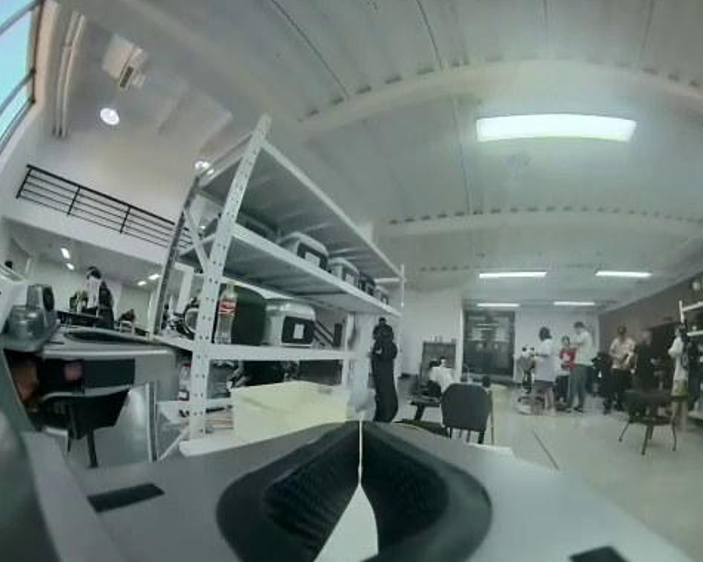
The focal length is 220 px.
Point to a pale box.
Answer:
[283,408]

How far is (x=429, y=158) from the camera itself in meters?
2.012

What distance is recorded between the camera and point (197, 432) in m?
0.522

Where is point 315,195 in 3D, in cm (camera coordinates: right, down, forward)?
(-18.8, -45.0, 116.3)

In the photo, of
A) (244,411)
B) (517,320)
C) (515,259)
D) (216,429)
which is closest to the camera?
(244,411)

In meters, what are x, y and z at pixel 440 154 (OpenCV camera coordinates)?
(0.815, -1.218, 1.928)

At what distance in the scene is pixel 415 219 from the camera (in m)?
3.079

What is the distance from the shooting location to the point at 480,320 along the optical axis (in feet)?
16.358

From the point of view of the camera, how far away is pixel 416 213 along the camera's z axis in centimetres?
292.4

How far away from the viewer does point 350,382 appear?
2.365 meters

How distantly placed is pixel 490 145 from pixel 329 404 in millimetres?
2323

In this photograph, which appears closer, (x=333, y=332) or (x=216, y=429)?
(x=216, y=429)

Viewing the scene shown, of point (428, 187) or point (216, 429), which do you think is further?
point (428, 187)

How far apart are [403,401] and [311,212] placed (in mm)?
3796

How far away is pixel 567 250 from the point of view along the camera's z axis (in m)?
2.852

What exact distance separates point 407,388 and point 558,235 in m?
4.238

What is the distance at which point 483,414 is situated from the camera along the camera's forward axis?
142.4 cm

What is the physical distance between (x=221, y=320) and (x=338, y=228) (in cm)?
99.1
